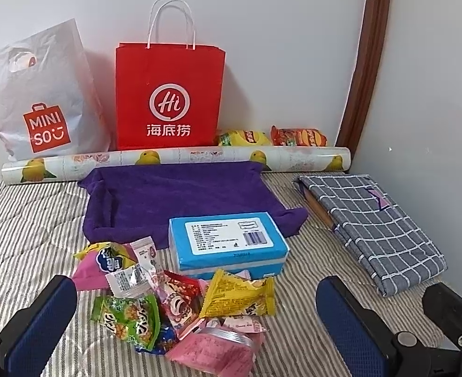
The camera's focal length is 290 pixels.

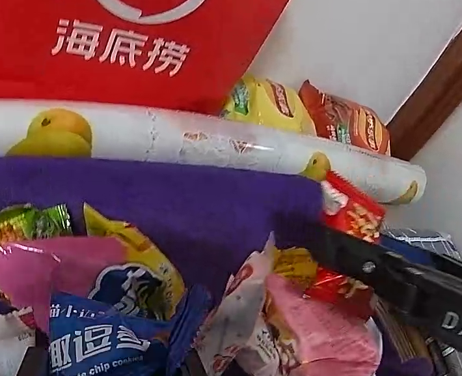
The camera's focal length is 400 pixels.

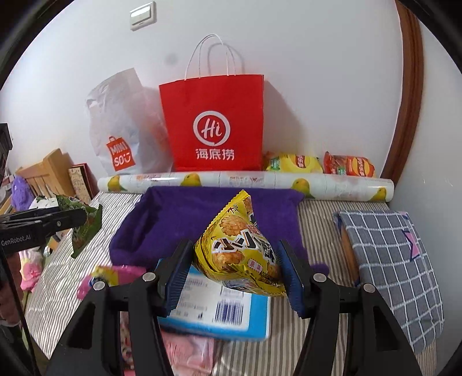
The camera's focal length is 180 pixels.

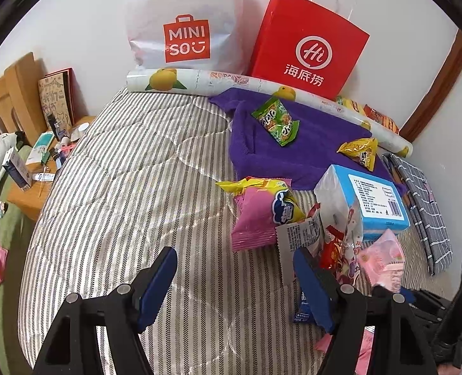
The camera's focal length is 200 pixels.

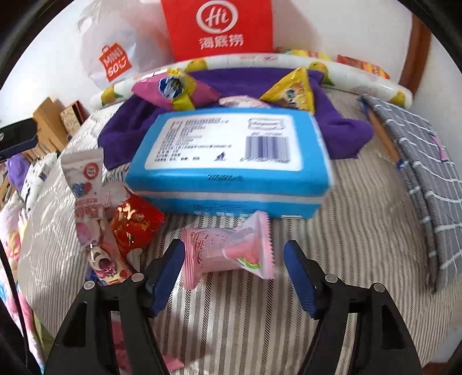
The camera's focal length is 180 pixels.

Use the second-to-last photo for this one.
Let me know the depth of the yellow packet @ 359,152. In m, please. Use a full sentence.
Along the camera's viewing axis, the yellow packet @ 359,152 is 0.329 m out.
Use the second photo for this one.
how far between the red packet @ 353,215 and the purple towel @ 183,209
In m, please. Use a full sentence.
The distance separating the red packet @ 353,215 and the purple towel @ 183,209 is roughly 0.126 m.
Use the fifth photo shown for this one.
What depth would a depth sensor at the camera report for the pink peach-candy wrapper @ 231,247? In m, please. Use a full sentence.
Seen from the camera, the pink peach-candy wrapper @ 231,247 lies at a depth of 0.114 m.
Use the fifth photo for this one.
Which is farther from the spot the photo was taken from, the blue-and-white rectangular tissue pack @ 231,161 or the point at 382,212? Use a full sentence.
Of the blue-and-white rectangular tissue pack @ 231,161 and the point at 382,212, the more distant from the viewpoint is the point at 382,212.
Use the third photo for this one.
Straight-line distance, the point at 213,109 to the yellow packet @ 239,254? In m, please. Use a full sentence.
Between the point at 213,109 and the yellow packet @ 239,254, the distance is 0.339 m.
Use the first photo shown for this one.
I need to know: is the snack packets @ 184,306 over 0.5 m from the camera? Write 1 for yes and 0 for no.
0
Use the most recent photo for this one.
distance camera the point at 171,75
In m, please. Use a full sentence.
The point at 171,75 lies at roughly 0.190 m from the camera.
